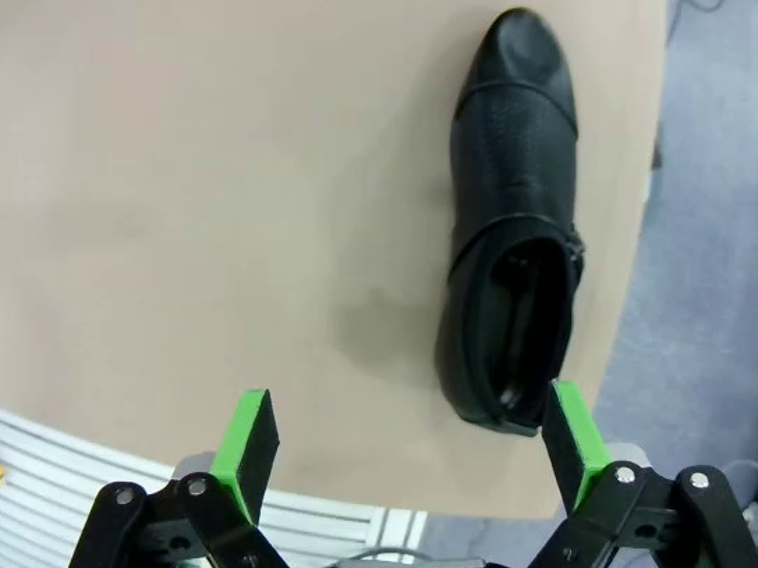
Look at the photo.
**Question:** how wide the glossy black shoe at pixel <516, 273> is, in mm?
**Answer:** 68 mm

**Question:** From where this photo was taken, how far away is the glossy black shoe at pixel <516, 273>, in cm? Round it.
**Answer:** 33 cm

